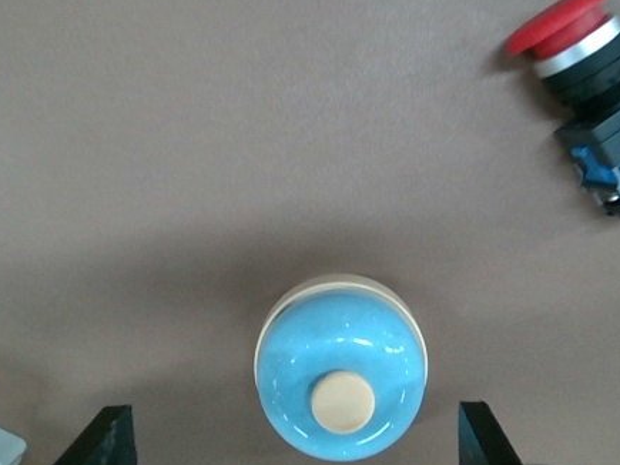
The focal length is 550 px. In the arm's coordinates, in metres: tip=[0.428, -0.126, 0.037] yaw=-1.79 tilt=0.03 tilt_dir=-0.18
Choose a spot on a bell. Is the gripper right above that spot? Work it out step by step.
Bell: at (342, 384)
Going straight down, the gripper lands at: (298, 395)
Offset right in the picture ≈ 0.014 m
Offset up in the picture ≈ 0.006 m
Picture right, in the arm's axes = (cos(yaw), sin(yaw)) = (cos(-1.79), sin(-1.79)) = (-0.217, -0.976)
Picture up, in the arm's axes = (-sin(yaw), cos(yaw)) = (0.976, -0.217)
Move = offset right × picture right + offset up × picture up = 0.014 × (-0.217, -0.976) + 0.006 × (0.976, -0.217) = (0.003, -0.015) m
New position = tip + move = (0.428, -0.126) + (0.003, -0.015) = (0.431, -0.141) m
Distance to move = √(0.003² + (-0.015)²) = 0.015 m
Lined up (within 0.02 m)? 0.015 < 0.02, so yes
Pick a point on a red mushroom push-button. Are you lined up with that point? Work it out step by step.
Red mushroom push-button: at (600, 110)
Going straight down, the gripper lands at: (298, 395)
Offset right in the picture ≈ 0.101 m
Offset up in the picture ≈ 0.091 m
Picture right, in the arm's axes = (cos(yaw), sin(yaw)) = (cos(-1.79), sin(-1.79)) = (-0.217, -0.976)
Picture up, in the arm's axes = (-sin(yaw), cos(yaw)) = (0.976, -0.217)
Move = offset right × picture right + offset up × picture up = 0.101 × (-0.217, -0.976) + 0.091 × (0.976, -0.217) = (0.067, -0.118) m
New position = tip + move = (0.428, -0.126) + (0.067, -0.118) = (0.495, -0.244) m
Distance to move = √(0.067² + (-0.118)²) = 0.136 m
Lined up (within 0.02 m)? 0.136 ≥ 0.02, so no
